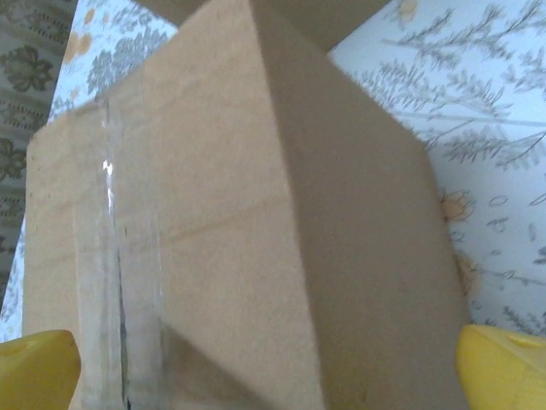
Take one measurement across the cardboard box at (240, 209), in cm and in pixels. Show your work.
Physical span ≈ 19.7 cm
Opposite edges: (27, 209), (439, 209)
Apparent span = 439 − 27 = 412 px
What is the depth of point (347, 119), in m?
0.126
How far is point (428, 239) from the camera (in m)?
0.171
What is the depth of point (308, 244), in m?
0.082
